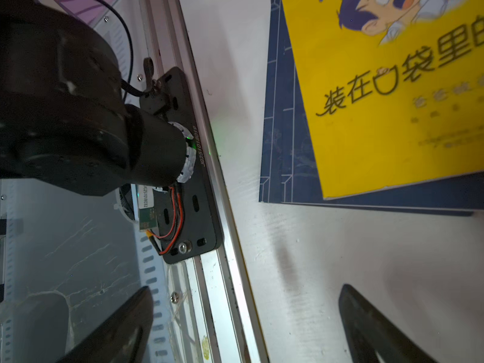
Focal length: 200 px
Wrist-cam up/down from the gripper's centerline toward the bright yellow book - up
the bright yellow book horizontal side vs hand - right
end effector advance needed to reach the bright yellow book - 6.2 cm
